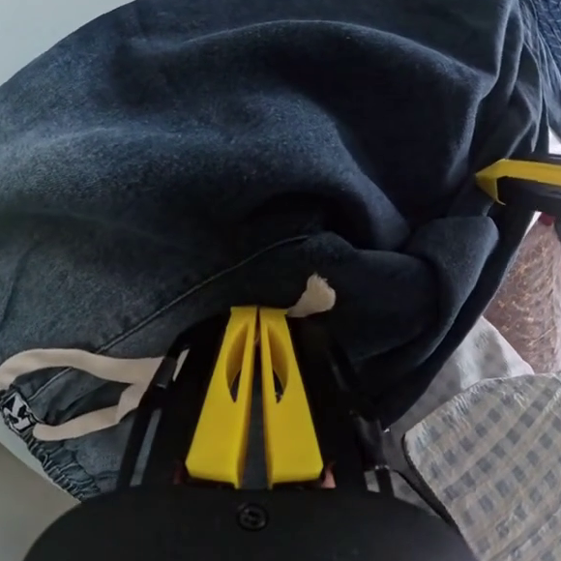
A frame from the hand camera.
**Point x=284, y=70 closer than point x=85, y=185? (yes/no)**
no

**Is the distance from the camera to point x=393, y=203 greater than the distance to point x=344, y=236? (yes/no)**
yes

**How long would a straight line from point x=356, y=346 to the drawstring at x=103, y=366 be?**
They're about 165 mm apart.

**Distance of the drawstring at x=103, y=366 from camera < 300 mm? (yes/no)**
yes

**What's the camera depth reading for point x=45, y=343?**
Point x=45, y=343 sits about 139 mm away.

